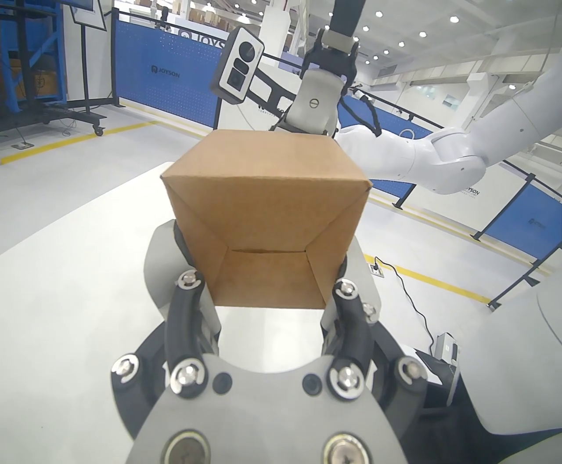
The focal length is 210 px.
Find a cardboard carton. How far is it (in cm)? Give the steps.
Pixel: (268, 210)
Edges: (175, 216), (357, 222)
Span in the image = sqrt((357 - 175)^2 + (222 - 216)^2) = 182 px
True span: about 8.2 cm
Distance = focal length * true span / span in the image = 210 * 8.2 / 182 = 9.5 cm
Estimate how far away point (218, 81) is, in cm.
20.8
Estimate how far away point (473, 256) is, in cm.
248.5
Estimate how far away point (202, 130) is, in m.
2.94
